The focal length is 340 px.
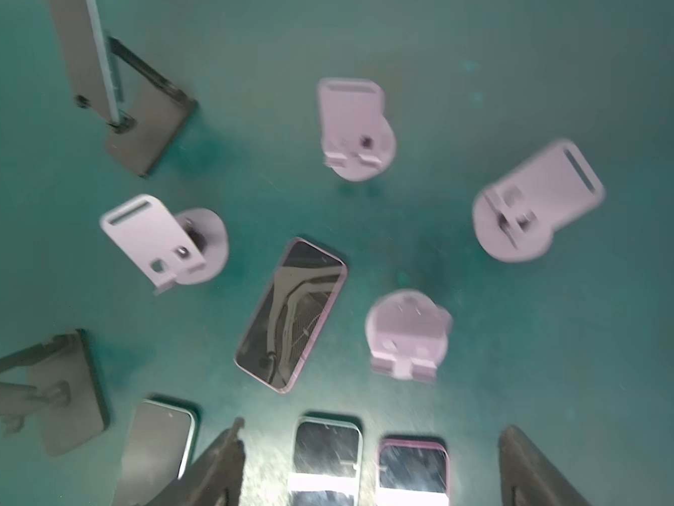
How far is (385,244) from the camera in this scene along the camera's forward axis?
0.378 m

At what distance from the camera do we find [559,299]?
334mm

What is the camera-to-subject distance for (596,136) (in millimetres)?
353

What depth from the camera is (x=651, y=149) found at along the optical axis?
339mm

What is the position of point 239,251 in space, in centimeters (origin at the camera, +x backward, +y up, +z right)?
(-41.0, 0.2, -11.0)

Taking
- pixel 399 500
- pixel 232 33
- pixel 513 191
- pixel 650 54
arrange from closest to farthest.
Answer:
pixel 513 191 → pixel 399 500 → pixel 650 54 → pixel 232 33

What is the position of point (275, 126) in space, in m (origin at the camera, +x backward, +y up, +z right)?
(-0.428, 0.147, -0.073)

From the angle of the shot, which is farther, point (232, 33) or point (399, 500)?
point (232, 33)

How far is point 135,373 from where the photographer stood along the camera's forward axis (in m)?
0.409

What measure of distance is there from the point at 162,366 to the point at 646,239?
1.785 feet

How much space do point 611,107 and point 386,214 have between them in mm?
279

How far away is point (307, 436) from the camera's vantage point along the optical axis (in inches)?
13.97

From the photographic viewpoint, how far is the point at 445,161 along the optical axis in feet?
1.250

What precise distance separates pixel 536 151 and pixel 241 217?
1.141 feet

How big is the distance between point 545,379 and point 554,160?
20.3cm

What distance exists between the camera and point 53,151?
48.1 centimetres

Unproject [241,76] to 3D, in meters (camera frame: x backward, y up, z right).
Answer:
(-0.449, 0.213, -0.119)

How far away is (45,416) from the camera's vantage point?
412 millimetres

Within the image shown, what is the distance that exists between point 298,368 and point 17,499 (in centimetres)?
34.1

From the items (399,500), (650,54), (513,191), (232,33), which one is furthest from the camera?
(232,33)

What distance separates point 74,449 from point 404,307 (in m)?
0.408

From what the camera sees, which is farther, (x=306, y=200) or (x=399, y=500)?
(x=306, y=200)

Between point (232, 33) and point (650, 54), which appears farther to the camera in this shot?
point (232, 33)
